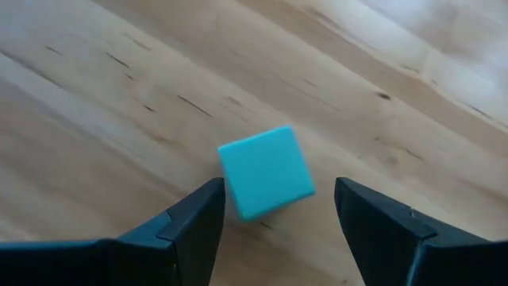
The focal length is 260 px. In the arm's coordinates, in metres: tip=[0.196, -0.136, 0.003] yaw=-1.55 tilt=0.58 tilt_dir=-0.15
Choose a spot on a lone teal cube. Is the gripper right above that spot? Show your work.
Lone teal cube: at (265, 171)
Going straight down, the gripper lands at: (284, 187)
Gap right in the picture ≈ -0.009 m
Gap up in the picture ≈ 0.006 m
Picture right, in the arm's axes = (cos(yaw), sin(yaw)) = (cos(-1.55), sin(-1.55)) = (0.021, -1.000)
Picture up, in the arm's axes = (-sin(yaw), cos(yaw)) = (1.000, 0.021)
Move = gap right * picture right + gap up * picture up = -0.009 * (0.021, -1.000) + 0.006 * (1.000, 0.021) = (0.006, 0.009) m
Goal = tip + move = (0.196, -0.136) + (0.006, 0.009) = (0.202, -0.127) m
Distance to move = sqrt(0.006^2 + 0.009^2) = 0.011 m
Lined up (within 0.02 m)? 0.011 < 0.02, so yes
